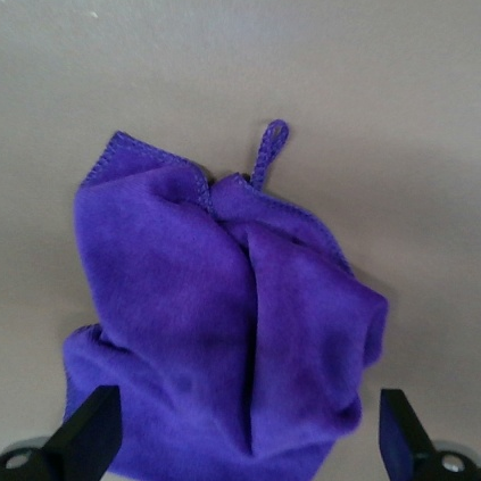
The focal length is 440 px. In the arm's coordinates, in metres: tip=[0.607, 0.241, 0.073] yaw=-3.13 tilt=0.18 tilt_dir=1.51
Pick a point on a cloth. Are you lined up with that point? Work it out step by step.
Cloth: pixel (237, 338)
Where the gripper would land: (261, 335)
Error right in the image ≈ -0.011 m
Error up in the image ≈ -0.002 m
Image right, in the arm's axes = (cos(yaw), sin(yaw)) = (cos(-3.13), sin(-3.13)) = (-1.000, -0.012)
Image up, in the arm's axes = (-sin(yaw), cos(yaw)) = (0.012, -1.000)
Move = error right · image right + error up · image up = -0.011 · (-1.000, -0.012) + (-0.002) · (0.012, -1.000) = (0.011, 0.002) m
Target = tip + move = (0.607, 0.241) + (0.011, 0.002) = (0.618, 0.243) m
Length of the move = √(0.011² + 0.002²) = 0.011 m
Lined up (within 0.02 m)? 0.011 < 0.02, so yes
